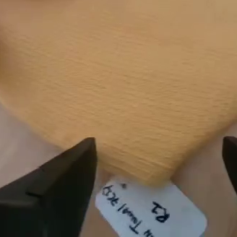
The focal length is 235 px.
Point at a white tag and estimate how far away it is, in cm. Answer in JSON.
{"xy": [149, 210], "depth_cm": 11.7}
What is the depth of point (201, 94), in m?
0.13
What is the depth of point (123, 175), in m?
0.12
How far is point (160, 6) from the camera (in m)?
0.16
